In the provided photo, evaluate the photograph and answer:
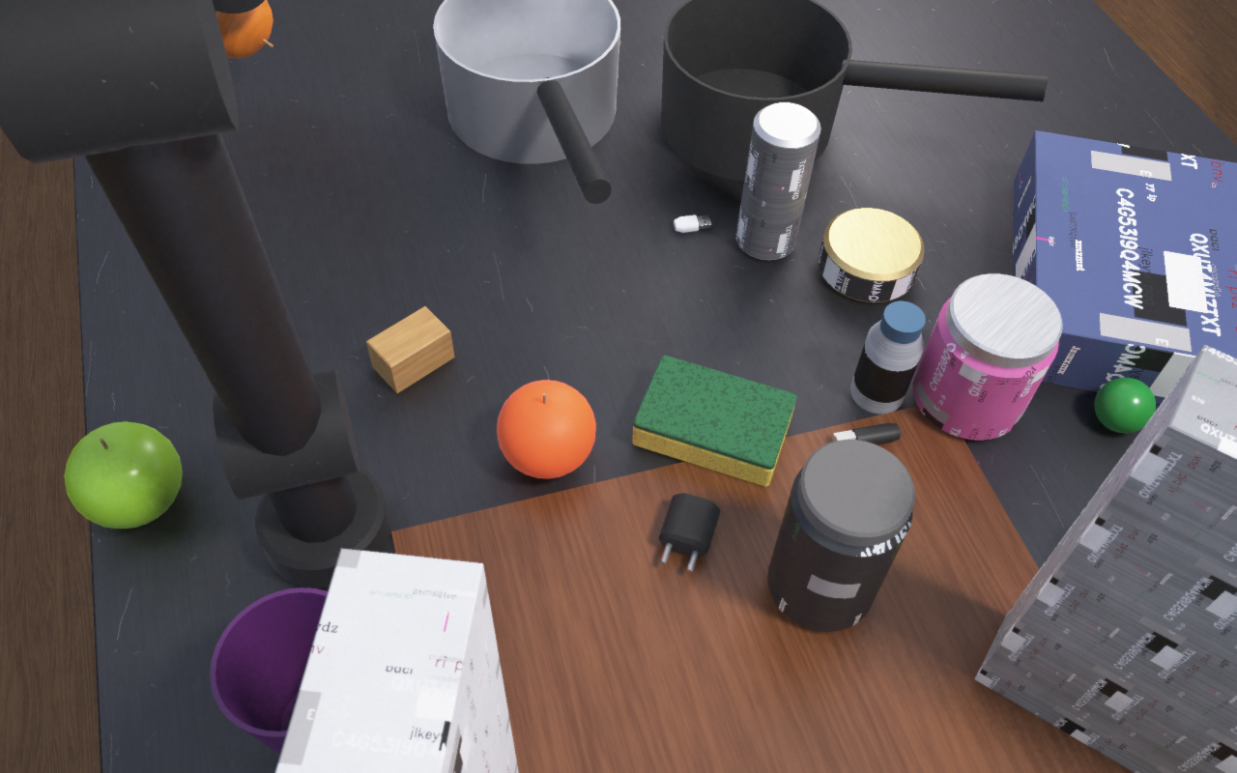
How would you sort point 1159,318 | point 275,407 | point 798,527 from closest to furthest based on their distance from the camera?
point 275,407 < point 798,527 < point 1159,318

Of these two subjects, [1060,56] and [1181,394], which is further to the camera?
[1060,56]

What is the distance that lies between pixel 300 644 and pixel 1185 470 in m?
0.503

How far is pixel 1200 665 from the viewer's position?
22.43 inches

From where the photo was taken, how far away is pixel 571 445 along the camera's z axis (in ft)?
2.485

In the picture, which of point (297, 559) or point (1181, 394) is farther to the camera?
point (297, 559)

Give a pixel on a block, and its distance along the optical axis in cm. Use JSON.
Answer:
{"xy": [411, 349], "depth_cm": 82.5}

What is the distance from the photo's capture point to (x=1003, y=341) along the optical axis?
0.750 metres

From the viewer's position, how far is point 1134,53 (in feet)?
3.695

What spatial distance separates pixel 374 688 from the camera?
390mm

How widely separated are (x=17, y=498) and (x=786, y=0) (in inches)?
50.69

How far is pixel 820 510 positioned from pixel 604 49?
0.591 m

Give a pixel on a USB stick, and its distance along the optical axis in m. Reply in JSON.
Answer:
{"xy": [692, 223], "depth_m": 0.949}

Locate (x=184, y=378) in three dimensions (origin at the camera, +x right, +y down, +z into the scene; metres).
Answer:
(-0.343, -0.006, 0.847)

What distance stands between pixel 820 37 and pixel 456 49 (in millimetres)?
350

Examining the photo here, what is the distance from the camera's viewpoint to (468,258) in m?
0.931

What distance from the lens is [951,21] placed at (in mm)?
1153

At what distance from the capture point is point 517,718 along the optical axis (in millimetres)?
689

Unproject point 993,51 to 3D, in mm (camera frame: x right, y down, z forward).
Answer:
(393, -350, 1123)
